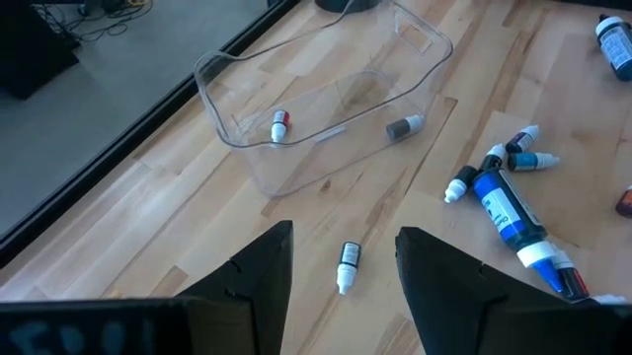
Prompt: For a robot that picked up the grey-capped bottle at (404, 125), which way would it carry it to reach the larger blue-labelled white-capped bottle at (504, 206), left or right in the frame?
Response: right

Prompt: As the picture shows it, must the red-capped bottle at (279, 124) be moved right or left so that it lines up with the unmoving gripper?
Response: right

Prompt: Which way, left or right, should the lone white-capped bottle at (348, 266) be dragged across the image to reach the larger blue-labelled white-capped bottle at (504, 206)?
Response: right

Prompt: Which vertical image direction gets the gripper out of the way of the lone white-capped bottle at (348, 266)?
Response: up

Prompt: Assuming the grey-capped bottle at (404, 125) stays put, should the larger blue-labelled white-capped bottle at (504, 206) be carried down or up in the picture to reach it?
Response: up

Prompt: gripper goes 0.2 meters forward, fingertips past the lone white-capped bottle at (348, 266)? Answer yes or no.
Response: yes

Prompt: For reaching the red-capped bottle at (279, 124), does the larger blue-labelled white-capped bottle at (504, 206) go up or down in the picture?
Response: up

